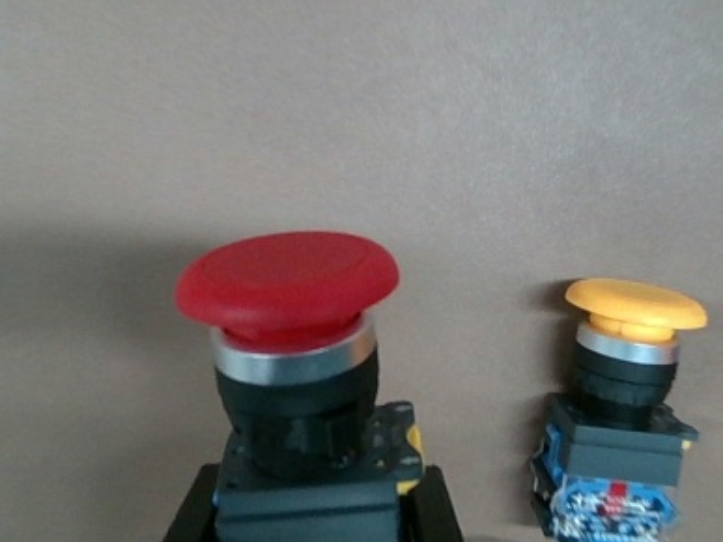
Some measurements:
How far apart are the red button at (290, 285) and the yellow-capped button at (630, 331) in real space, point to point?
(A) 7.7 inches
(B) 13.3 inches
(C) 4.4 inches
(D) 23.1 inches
(C)
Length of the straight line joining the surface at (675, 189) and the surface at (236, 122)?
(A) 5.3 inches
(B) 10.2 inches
(A)
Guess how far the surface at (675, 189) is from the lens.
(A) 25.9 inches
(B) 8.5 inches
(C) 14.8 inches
(B)
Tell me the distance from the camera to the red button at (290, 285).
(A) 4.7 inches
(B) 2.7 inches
(A)
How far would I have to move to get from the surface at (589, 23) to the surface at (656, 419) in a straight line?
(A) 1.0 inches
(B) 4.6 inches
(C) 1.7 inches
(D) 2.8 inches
(B)
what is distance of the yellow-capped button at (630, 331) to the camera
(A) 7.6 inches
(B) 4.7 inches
(A)
